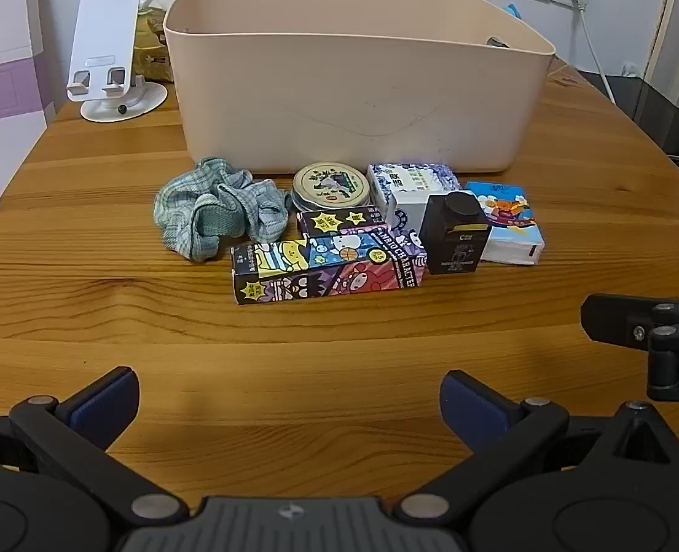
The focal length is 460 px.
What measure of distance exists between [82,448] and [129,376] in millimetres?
60

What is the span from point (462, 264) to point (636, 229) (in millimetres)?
201

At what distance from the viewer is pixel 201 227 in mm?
263

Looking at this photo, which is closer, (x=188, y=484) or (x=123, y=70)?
(x=188, y=484)

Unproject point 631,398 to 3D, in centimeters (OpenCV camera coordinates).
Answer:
(17.8, 7.3, 22.9)

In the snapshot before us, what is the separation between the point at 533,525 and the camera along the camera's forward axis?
5.5 cm

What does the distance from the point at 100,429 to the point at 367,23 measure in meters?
0.45

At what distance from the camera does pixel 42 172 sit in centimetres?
33.1

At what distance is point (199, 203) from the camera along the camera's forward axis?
250mm

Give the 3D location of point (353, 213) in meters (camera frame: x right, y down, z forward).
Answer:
(0.009, -0.038, 0.281)

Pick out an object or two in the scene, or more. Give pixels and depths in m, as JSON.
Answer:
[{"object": "round tin", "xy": [330, 184], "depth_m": 0.304}, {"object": "black cube box", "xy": [453, 233], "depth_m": 0.261}, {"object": "green checked cloth", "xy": [217, 212], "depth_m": 0.257}, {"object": "cartoon box", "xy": [327, 267], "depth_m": 0.251}, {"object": "beige bin", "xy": [352, 107], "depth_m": 0.293}, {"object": "white phone stand", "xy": [106, 52], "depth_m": 0.348}]

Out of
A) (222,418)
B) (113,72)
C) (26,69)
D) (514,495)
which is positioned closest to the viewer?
(514,495)

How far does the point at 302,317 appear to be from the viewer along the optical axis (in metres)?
0.25

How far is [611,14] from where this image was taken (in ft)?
2.23

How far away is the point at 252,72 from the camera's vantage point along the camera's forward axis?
10.36 inches

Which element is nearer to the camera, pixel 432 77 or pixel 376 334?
pixel 376 334

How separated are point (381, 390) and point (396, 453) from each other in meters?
0.04

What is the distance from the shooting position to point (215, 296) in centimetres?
25.7
